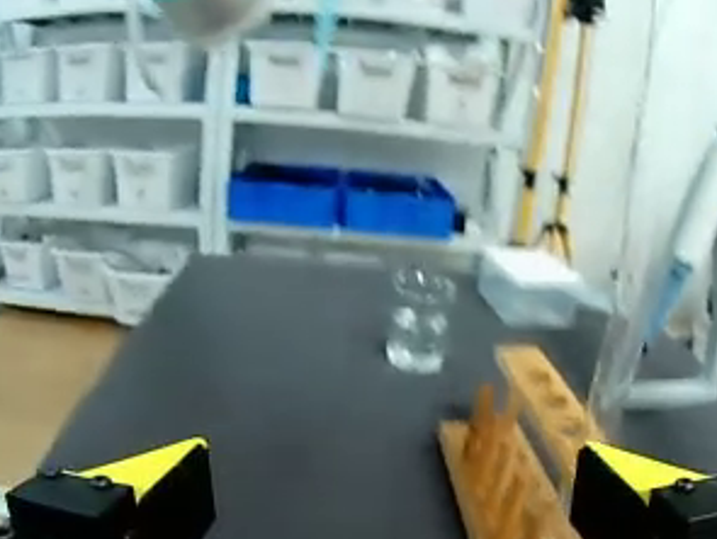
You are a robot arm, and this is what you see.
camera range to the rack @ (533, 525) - 0.2m
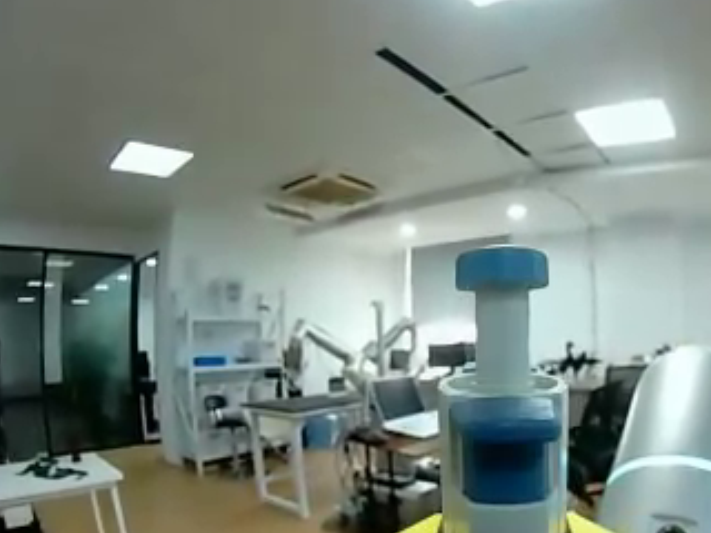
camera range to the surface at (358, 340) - 6.2m
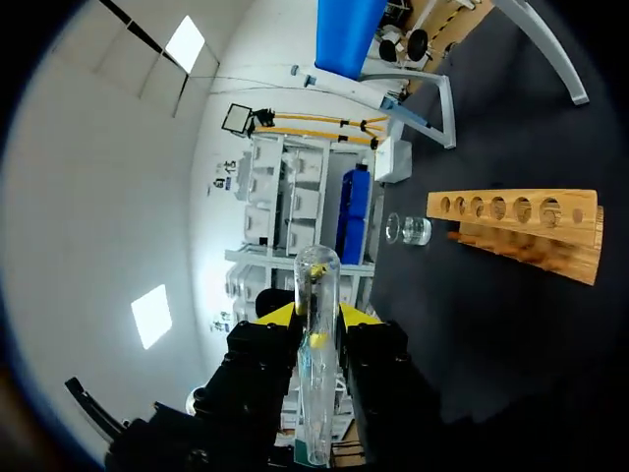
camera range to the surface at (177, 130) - 1.8m
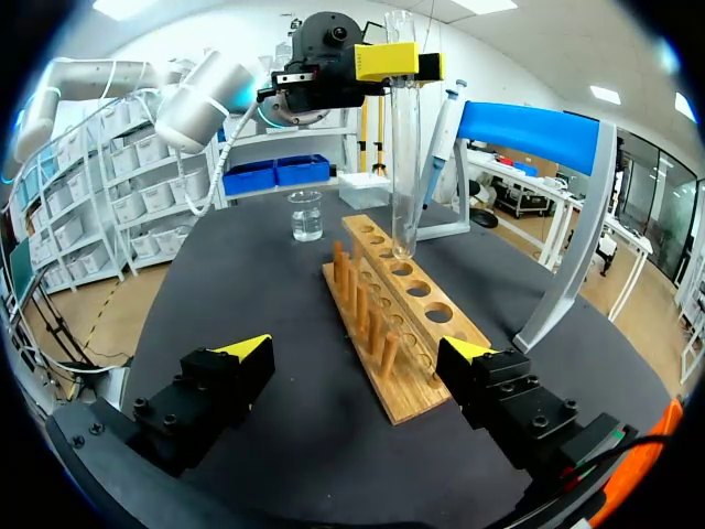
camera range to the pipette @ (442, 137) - 0.3m
